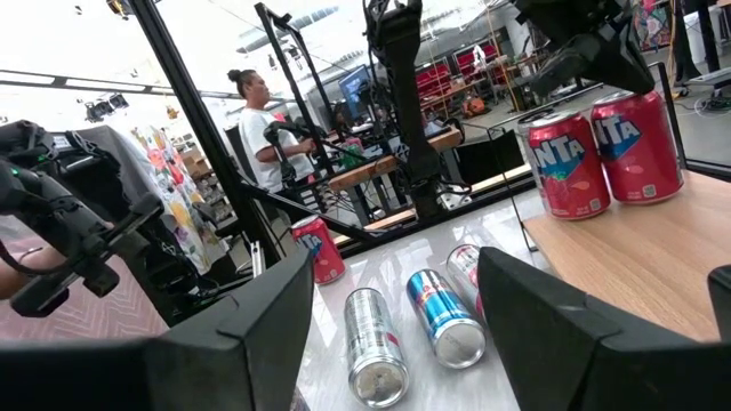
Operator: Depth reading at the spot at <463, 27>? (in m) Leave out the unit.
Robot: 4.33
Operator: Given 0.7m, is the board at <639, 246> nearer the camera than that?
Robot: Yes.
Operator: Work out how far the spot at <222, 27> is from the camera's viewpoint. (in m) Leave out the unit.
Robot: 3.83
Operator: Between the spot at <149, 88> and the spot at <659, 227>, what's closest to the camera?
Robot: spot at <659, 227>
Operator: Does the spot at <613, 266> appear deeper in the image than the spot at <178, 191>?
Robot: No.
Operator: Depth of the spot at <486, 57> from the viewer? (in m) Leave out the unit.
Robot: 4.41
